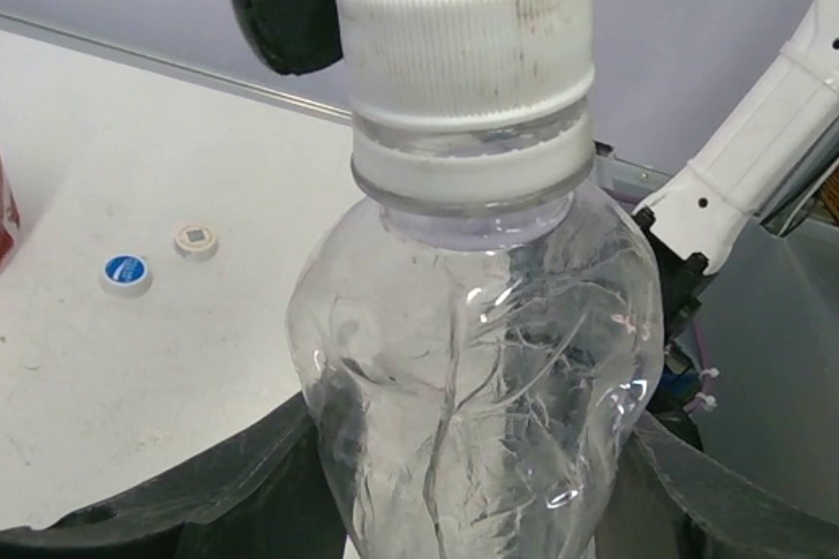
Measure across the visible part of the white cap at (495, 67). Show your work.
True size: about 2.7 cm
Edges: (351, 80), (591, 60)
Size in pixels = sqrt((591 - 351)^2 + (80 - 60)^2) = 241 px
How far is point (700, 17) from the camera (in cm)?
68.0
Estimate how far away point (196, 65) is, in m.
0.700
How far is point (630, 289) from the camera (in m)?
0.100
